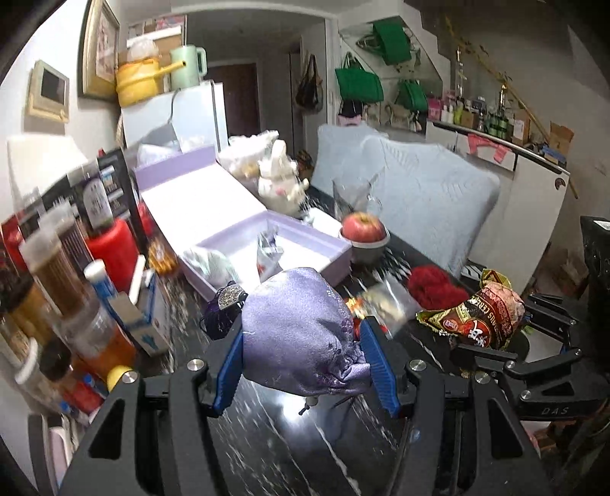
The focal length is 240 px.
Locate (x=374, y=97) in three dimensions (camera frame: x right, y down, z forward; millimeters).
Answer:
(635, -1428, 1662)

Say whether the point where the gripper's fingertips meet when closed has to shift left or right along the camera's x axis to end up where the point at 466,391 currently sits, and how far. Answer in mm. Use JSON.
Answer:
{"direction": "right", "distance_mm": 61}

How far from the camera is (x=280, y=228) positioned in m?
0.505

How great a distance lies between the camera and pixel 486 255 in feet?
4.329

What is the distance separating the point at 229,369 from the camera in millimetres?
79

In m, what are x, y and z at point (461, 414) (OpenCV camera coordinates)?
(0.058, 0.058, 0.057)

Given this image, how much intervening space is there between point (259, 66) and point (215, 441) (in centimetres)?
434.6

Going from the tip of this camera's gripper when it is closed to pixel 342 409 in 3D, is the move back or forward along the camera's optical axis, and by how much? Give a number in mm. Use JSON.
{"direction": "forward", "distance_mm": 94}

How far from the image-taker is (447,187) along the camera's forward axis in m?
0.496

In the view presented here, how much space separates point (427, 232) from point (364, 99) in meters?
1.741

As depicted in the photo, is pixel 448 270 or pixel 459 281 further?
pixel 448 270

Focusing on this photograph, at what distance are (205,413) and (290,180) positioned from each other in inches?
20.26

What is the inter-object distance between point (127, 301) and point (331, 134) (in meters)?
1.087

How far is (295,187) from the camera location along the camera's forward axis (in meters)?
0.526

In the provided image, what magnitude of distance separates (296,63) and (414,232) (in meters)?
3.043

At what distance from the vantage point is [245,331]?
0.099 meters

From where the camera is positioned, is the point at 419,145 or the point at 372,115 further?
the point at 372,115

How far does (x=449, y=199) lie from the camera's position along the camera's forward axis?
491 mm

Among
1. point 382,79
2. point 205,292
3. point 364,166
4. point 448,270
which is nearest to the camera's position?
point 205,292

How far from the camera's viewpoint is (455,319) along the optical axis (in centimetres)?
13.2

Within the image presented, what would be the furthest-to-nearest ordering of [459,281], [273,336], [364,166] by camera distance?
1. [364,166]
2. [459,281]
3. [273,336]

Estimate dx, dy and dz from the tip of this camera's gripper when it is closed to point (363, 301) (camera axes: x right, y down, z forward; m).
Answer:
(0.094, 0.033, 0.222)

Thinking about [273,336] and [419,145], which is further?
[419,145]

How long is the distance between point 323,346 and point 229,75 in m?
4.194

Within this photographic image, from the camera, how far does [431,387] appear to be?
0.204 ft

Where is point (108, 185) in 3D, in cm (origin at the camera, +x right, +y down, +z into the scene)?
(-38.4, -14.2, 32.3)

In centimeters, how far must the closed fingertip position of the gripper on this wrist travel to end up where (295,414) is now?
16.9
